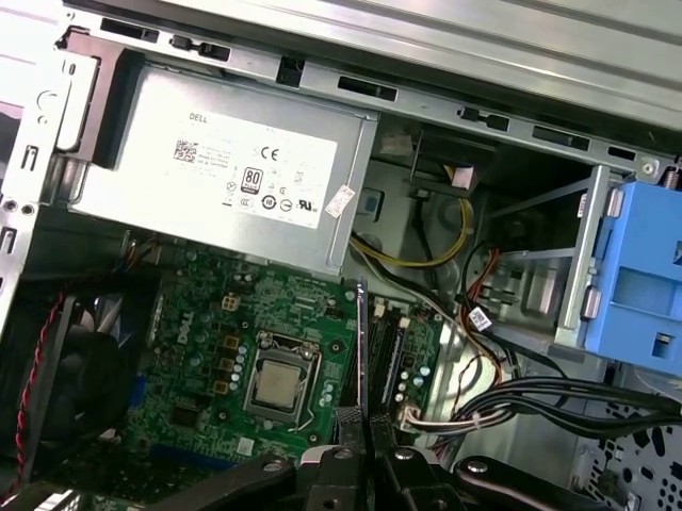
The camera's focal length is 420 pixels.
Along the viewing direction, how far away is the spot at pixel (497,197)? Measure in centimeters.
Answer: approx. 34.4cm
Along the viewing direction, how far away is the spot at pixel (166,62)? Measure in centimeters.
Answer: approx. 19.7cm
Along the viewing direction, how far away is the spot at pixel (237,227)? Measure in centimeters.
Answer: approx. 20.0cm
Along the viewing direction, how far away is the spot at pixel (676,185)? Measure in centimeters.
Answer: approx. 19.2cm
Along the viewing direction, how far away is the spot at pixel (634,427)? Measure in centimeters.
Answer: approx. 23.4cm
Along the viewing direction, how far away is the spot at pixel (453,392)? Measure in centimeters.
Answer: approx. 34.7cm
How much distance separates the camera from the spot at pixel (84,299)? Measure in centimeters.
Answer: approx. 21.1cm
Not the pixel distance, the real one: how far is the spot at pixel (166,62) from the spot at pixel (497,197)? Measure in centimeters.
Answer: approx. 25.9cm
